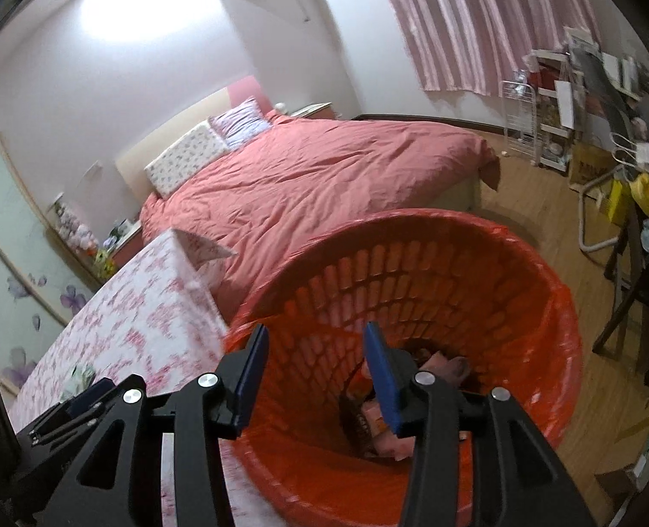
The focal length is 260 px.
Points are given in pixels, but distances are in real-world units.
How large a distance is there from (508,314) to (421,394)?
193 millimetres

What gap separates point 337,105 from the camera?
259.7 cm

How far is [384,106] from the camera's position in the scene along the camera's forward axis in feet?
8.168

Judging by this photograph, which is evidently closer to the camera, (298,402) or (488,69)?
(298,402)

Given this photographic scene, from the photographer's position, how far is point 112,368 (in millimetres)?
228

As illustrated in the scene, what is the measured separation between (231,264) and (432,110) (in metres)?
2.413

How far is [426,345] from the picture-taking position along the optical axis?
0.369 m

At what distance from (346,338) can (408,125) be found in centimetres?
107.6

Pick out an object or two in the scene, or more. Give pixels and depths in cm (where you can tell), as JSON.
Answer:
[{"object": "salmon duvet", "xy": [318, 173], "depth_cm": 99.5}, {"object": "orange slatted trash basket", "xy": [544, 294]}]

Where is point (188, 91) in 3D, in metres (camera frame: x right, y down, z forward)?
(-1.178, -1.512, 1.718)

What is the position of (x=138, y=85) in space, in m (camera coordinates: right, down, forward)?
(-1.563, -1.519, 1.421)

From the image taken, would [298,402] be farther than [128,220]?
No

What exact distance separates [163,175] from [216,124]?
0.617 m

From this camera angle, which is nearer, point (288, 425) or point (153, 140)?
point (288, 425)

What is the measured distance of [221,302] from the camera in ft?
2.099

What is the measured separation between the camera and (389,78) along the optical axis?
7.050 feet

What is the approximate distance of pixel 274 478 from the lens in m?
0.122

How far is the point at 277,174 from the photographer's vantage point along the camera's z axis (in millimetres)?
1168
